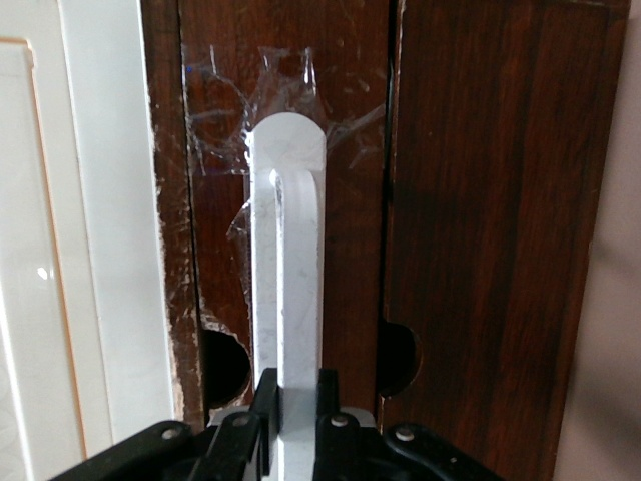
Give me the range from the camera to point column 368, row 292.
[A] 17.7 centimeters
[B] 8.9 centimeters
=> A
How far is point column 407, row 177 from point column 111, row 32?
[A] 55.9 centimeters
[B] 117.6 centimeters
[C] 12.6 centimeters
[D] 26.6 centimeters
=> C
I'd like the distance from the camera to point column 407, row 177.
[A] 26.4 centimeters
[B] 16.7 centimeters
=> B
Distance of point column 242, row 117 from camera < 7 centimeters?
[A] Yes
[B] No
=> B
